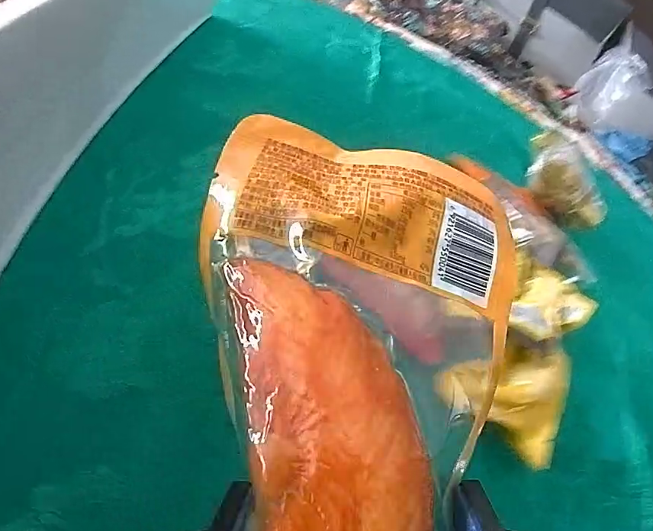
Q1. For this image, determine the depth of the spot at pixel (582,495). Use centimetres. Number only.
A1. 20.0

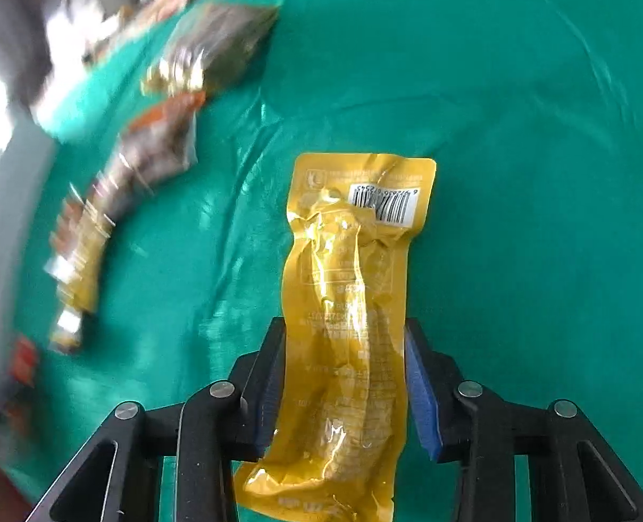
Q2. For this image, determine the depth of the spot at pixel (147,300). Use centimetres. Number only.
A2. 18.7

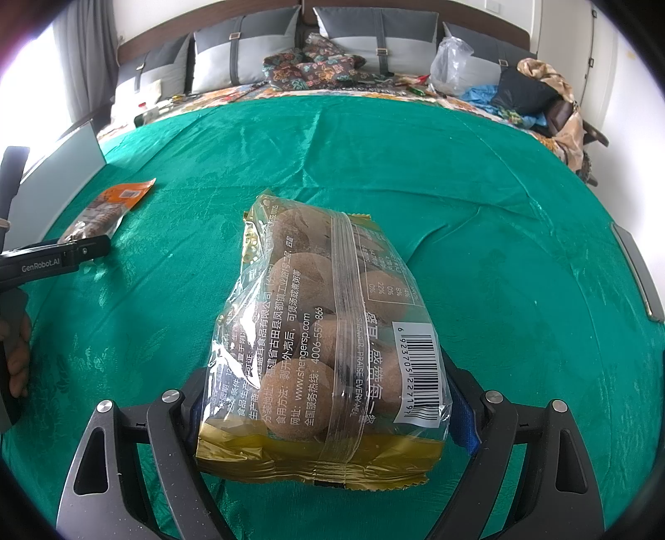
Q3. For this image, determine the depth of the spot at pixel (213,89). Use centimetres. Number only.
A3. 91.0

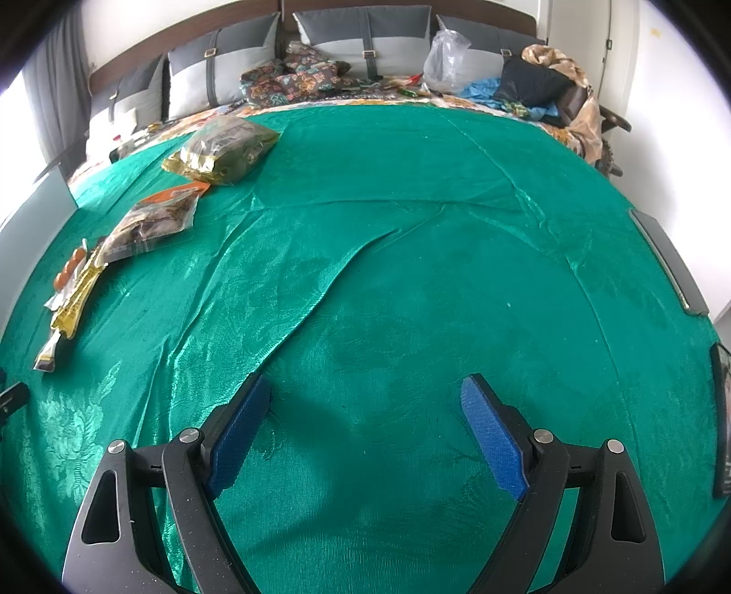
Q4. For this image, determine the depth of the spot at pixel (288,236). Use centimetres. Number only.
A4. 18.5

